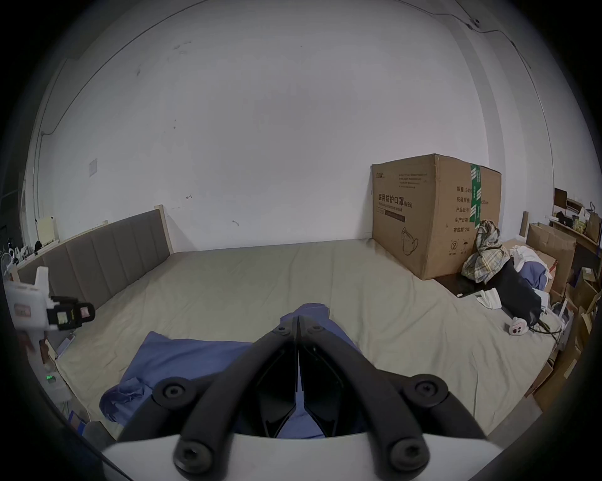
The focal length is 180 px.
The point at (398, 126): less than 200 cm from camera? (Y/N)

Y

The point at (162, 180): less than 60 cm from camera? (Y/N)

N

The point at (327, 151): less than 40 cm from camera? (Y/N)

N

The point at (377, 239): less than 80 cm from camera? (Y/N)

N

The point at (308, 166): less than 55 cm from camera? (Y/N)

N

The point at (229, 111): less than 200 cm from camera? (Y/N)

Y

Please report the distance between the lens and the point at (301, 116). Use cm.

Around 93.3 cm

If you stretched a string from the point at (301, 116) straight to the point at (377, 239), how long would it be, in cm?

Around 92.1 cm

